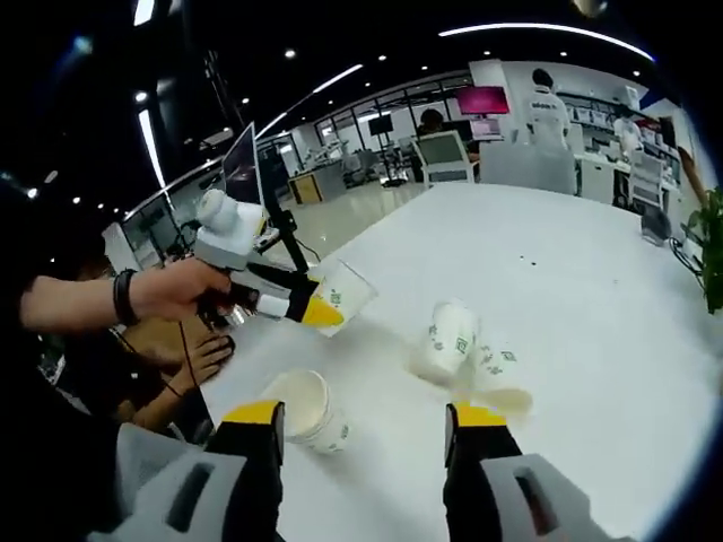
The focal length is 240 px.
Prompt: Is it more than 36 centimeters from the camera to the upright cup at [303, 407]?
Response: no

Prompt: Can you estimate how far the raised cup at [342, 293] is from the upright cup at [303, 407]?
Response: Roughly 13.5 centimeters.

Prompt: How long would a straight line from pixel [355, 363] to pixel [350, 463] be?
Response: The distance is about 15.1 centimeters.

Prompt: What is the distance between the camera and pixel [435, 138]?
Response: That's 155.1 centimeters.

